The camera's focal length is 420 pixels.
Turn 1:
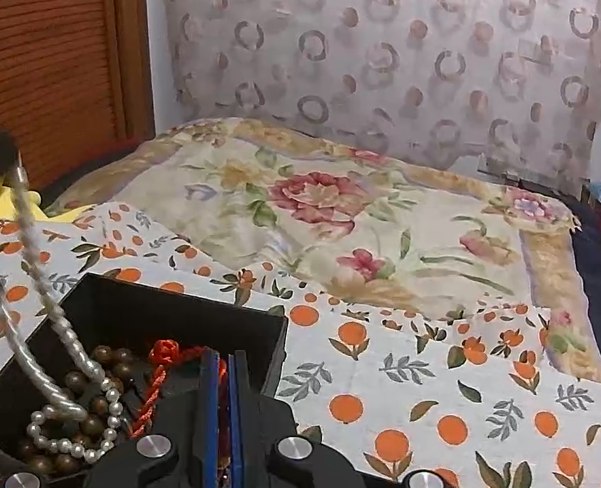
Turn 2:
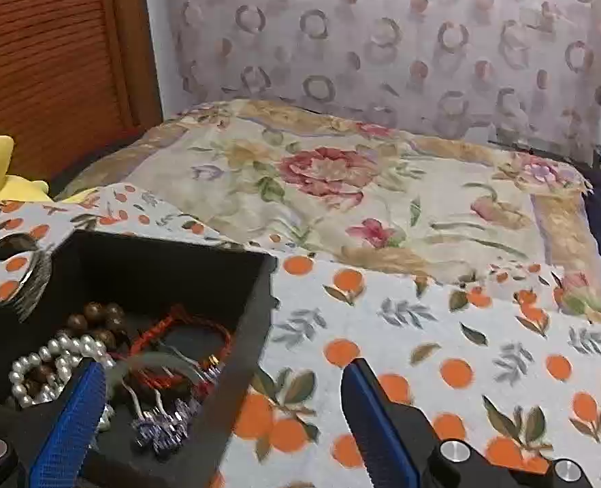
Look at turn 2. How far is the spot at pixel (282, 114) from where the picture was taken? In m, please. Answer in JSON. {"estimate_m": 1.345}
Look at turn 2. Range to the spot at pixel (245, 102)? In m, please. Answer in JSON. {"estimate_m": 1.372}
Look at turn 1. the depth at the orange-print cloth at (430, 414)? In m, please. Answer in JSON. {"estimate_m": 0.239}
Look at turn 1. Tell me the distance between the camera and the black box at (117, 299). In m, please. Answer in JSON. {"estimate_m": 0.233}
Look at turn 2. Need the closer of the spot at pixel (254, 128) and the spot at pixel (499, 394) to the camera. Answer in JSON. {"estimate": "spot at pixel (499, 394)"}
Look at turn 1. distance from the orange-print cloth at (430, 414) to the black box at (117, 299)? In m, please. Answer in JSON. {"estimate_m": 0.207}
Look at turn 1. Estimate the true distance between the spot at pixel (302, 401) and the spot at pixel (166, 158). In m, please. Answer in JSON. {"estimate_m": 0.990}
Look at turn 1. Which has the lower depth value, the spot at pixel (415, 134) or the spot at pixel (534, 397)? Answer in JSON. {"estimate": "spot at pixel (534, 397)"}
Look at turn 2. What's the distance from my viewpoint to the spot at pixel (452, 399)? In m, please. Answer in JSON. {"estimate_m": 0.211}
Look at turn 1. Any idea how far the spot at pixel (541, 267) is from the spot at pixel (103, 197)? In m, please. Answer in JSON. {"estimate_m": 1.046}
